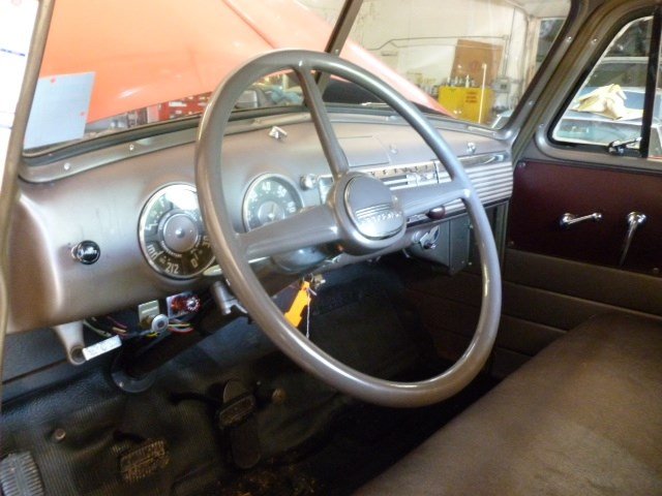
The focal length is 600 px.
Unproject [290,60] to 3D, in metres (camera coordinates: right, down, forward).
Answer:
(-0.07, -0.32, 1.02)

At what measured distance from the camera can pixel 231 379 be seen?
172 centimetres

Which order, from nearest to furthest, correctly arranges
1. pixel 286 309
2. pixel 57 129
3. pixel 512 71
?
pixel 57 129 < pixel 286 309 < pixel 512 71

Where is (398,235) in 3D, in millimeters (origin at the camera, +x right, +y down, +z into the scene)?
(117, -22, 1047)

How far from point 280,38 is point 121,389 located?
128 centimetres

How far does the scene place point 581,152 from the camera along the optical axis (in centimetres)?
200

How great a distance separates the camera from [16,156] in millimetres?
733

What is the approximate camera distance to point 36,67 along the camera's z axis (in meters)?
0.72

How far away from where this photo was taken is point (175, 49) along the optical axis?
5.42 feet

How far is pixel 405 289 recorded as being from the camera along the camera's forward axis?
238 cm

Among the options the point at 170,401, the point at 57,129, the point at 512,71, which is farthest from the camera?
the point at 512,71

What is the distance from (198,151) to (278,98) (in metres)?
0.66

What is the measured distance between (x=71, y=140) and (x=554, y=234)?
1.61m

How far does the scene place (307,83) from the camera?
1.06 m

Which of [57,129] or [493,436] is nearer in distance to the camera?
[57,129]

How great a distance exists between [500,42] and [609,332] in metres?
1.09

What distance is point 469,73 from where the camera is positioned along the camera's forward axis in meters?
2.18

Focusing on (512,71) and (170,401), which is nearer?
(170,401)

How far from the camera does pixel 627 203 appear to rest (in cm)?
190

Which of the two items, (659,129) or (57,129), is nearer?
(57,129)

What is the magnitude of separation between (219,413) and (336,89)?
0.95m

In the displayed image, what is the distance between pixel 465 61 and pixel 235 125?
1.25 meters

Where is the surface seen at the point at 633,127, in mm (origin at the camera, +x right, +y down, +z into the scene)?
(962, -383, 1919)
